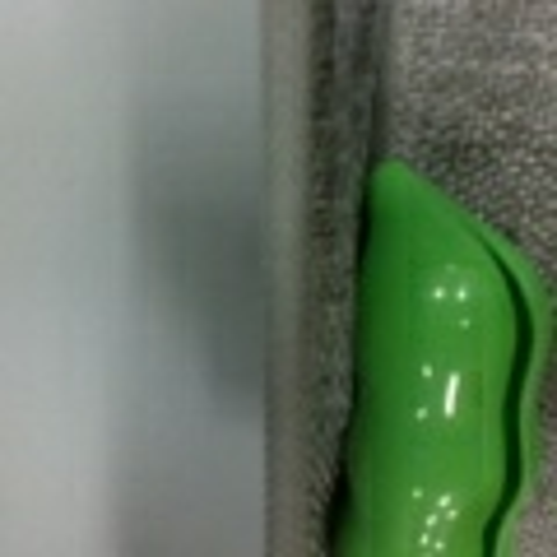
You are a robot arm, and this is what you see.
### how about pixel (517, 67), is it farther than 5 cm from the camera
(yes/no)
yes

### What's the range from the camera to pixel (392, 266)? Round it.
10 cm

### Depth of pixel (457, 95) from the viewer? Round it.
11 cm

